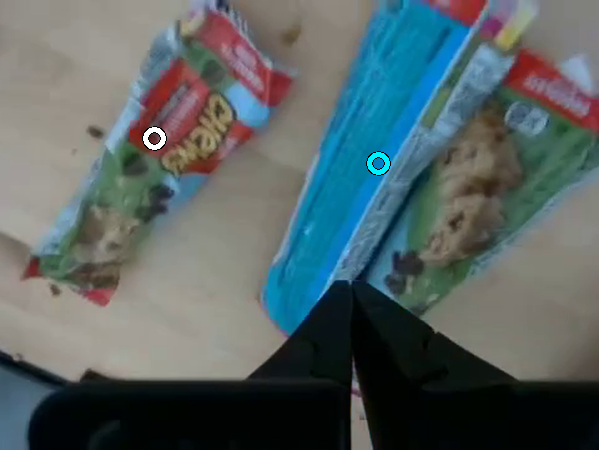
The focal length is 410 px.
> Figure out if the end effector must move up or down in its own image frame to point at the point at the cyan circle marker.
Nudge it up.
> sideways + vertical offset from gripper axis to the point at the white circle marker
Shift 6.4cm to the left and 3.6cm up.
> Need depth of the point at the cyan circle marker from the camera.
12.3cm from the camera.
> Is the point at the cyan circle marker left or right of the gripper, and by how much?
From here, 1.0cm to the right.
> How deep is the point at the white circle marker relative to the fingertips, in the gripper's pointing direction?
4.4cm more.
